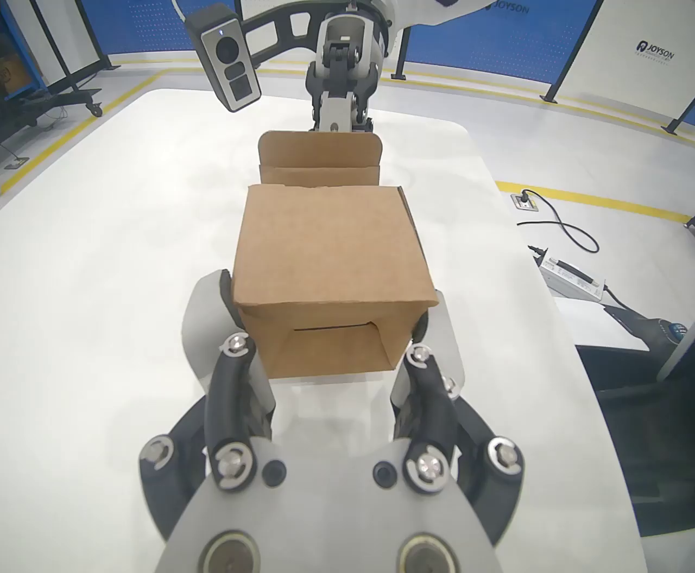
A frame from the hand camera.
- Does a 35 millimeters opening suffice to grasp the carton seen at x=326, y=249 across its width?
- nope
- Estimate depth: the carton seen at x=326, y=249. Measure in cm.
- 10.9 centimeters
